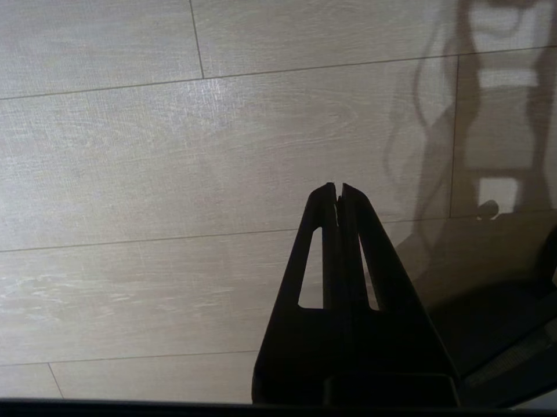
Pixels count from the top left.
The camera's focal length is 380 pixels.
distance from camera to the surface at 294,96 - 0.436 metres
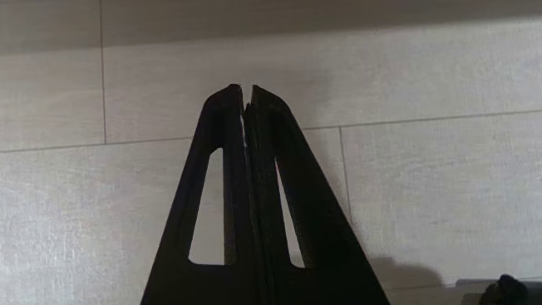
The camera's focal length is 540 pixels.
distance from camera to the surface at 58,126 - 0.641 metres
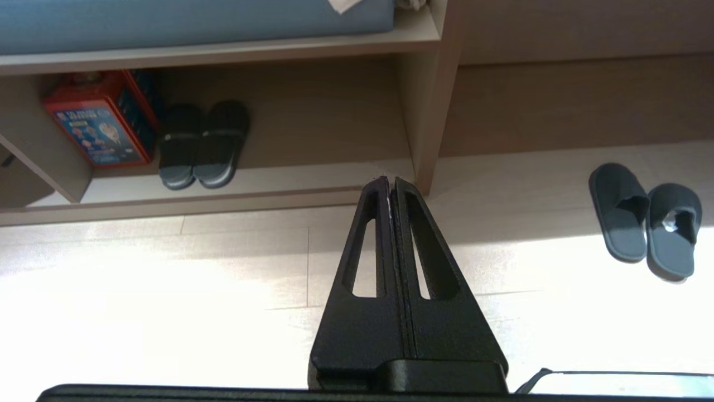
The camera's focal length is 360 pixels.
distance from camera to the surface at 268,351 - 0.710 metres
